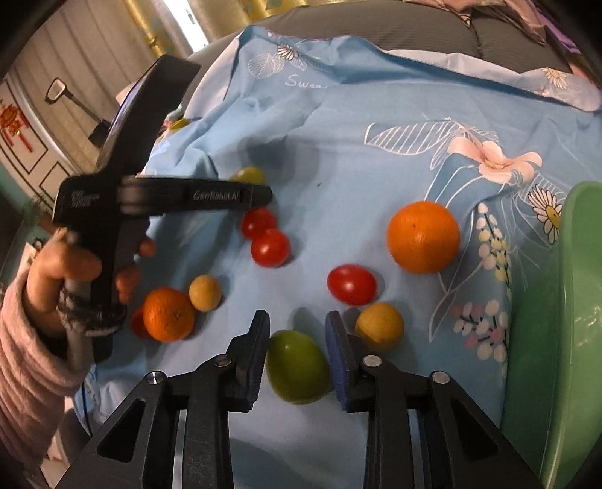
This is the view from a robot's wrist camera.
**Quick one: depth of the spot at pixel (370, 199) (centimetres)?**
17.5 cm

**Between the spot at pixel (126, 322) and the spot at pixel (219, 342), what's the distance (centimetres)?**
10.2 cm

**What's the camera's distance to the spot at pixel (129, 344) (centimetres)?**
15.9 cm

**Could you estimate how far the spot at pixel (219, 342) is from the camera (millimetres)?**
151 mm

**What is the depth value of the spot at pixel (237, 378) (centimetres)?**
7.3 cm

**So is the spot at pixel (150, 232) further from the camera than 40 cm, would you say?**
No

